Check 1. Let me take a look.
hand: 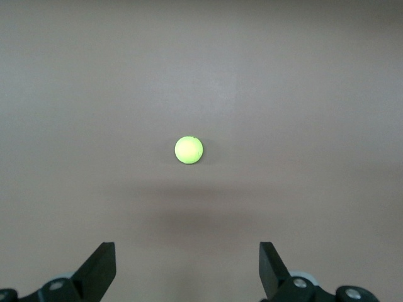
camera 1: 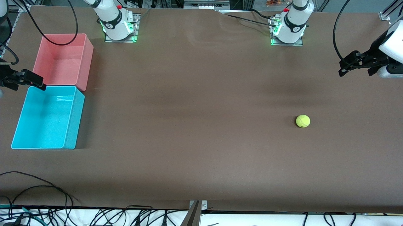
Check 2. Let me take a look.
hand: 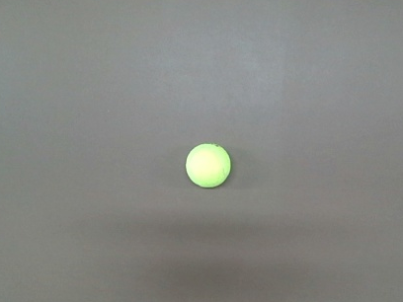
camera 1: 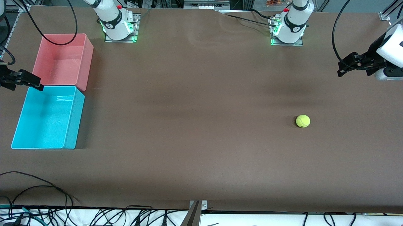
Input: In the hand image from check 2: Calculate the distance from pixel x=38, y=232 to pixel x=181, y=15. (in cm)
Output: 38.8
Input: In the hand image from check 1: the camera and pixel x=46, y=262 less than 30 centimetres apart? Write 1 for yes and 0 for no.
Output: 0
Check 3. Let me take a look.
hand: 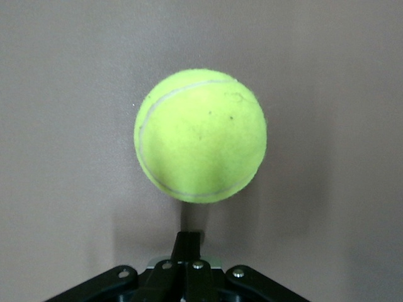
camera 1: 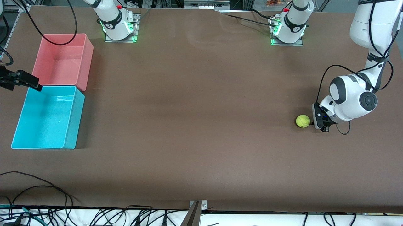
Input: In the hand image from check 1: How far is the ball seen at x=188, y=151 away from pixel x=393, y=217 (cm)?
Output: 53.6
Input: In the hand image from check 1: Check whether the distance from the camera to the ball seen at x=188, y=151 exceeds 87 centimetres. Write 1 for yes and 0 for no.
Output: 0
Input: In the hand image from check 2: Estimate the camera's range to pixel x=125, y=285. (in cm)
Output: 59.3
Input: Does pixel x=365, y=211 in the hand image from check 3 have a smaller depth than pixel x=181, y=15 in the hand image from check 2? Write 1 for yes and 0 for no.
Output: 1
